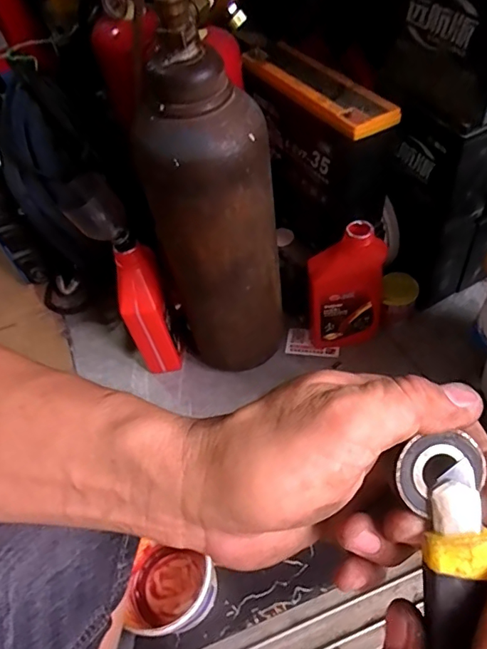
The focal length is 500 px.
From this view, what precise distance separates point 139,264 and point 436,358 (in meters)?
0.486

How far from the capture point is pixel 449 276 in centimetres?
81.8

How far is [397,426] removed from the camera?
18.7cm

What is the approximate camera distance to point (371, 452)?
184mm

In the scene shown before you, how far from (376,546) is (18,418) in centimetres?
16.8

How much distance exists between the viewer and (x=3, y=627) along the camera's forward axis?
0.910 ft

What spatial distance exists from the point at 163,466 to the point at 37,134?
30.19 inches

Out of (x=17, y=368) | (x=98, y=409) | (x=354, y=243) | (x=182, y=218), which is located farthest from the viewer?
(x=354, y=243)

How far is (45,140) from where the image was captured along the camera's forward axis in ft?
2.683

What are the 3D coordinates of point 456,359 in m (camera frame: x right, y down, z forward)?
(0.340, 0.056, 0.778)

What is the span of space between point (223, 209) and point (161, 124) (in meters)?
0.105

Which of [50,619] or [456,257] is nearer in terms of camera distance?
[50,619]

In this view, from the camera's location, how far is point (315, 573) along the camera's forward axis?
61.7cm

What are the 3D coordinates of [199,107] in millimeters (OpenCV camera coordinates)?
(-42, -211, 501)

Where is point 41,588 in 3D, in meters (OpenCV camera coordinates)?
(-0.114, 0.150, 0.283)

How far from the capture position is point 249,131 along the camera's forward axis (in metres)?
0.520

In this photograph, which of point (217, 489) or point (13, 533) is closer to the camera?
point (217, 489)

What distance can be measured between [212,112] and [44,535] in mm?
406

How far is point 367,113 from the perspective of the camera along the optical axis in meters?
0.629

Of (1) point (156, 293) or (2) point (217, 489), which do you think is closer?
(2) point (217, 489)

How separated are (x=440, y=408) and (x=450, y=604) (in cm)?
7.8

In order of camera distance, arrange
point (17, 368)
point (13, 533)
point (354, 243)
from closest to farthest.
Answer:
point (17, 368)
point (13, 533)
point (354, 243)

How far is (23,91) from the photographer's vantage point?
815mm
